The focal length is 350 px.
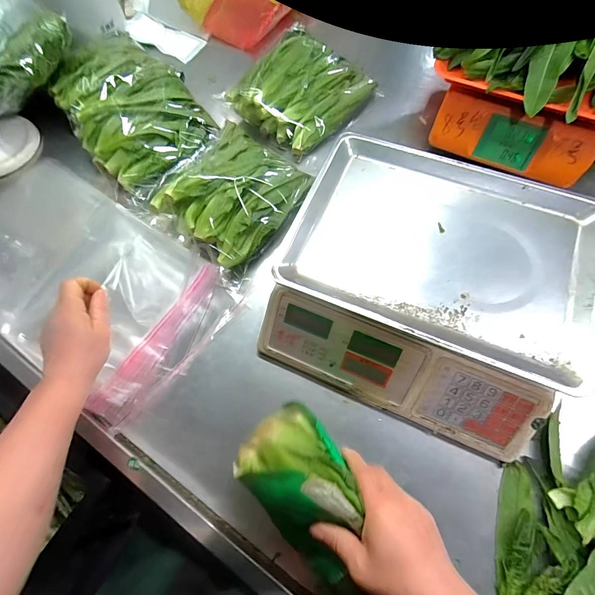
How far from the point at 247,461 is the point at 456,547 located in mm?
266

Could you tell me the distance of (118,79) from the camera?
1.979 feet

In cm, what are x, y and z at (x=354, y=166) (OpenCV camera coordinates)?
(7.5, -17.3, 45.5)

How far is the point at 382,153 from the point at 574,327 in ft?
0.983

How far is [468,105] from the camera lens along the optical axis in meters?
0.524

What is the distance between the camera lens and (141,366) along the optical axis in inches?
18.15

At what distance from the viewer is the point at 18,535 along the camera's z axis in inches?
11.29

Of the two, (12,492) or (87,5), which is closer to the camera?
(12,492)

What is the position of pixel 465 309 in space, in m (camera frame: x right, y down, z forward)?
(0.184, 0.013, 0.379)

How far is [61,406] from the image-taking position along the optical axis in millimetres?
342

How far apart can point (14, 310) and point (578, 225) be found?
75.4 cm

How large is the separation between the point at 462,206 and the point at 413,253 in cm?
9.1

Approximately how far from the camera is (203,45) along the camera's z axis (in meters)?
0.725

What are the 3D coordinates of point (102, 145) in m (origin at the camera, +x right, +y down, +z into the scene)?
(-0.310, -0.242, 0.549)

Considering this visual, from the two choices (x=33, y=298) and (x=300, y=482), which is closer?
(x=300, y=482)

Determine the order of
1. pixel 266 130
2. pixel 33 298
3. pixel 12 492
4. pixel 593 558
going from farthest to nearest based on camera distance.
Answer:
pixel 266 130 > pixel 33 298 > pixel 593 558 > pixel 12 492

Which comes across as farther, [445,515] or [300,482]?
[445,515]

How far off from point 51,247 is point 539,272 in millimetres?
669

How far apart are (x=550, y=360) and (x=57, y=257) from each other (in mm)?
662

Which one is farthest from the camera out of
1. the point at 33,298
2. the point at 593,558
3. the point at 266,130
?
the point at 266,130

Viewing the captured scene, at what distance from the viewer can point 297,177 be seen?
520 millimetres

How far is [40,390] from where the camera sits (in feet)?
1.146

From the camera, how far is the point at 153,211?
1.720 feet
